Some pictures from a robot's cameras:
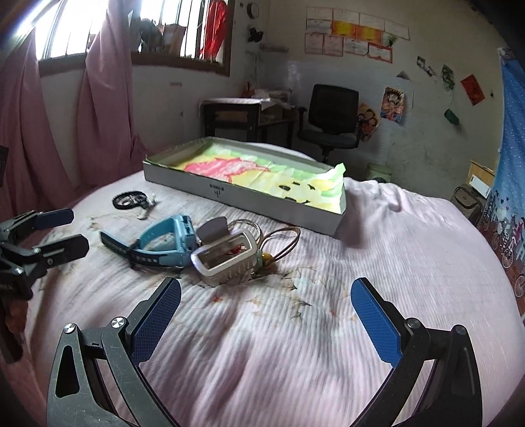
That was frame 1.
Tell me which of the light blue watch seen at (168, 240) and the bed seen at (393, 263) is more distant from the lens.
As for the light blue watch seen at (168, 240) and the bed seen at (393, 263), the farther away is the bed.
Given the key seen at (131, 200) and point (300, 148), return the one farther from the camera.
Depth comparison of the key seen at (131, 200) and point (300, 148): the farther is point (300, 148).
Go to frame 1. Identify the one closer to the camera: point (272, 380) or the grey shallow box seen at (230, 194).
Between point (272, 380) and the grey shallow box seen at (230, 194), the one closer to the camera is point (272, 380).
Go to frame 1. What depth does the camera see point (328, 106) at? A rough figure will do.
From the lens, point (328, 106) is about 159cm away.
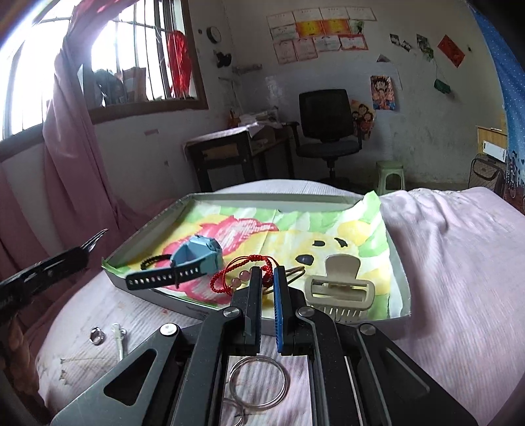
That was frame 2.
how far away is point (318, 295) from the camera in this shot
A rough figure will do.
Along the camera's viewing axis, point (318, 295) is 16cm out.
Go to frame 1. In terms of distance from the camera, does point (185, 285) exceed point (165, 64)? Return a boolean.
False
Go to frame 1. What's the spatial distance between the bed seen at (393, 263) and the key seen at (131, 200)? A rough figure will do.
Between the bed seen at (393, 263) and the key seen at (131, 200), the distance is 39cm.
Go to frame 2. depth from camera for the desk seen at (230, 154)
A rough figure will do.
Looking through the camera, the desk seen at (230, 154) is about 101cm away.
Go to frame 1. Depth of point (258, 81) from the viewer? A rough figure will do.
The distance from the camera to point (258, 81) is 169cm.
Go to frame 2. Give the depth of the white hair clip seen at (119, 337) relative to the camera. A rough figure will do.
In camera coordinates, the white hair clip seen at (119, 337) has a depth of 14cm.
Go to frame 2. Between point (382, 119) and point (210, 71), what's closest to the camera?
Depth-wise, of point (382, 119) and point (210, 71), the nearer is point (210, 71).
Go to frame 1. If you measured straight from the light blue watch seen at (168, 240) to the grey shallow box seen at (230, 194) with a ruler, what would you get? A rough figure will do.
The distance separating the light blue watch seen at (168, 240) and the grey shallow box seen at (230, 194) is roughly 11cm.
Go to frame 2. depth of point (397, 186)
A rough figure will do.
The camera is separated from point (397, 186) by 143cm.
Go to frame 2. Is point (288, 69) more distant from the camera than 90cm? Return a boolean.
True
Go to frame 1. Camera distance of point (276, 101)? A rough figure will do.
The image puts point (276, 101) at a depth of 115cm.
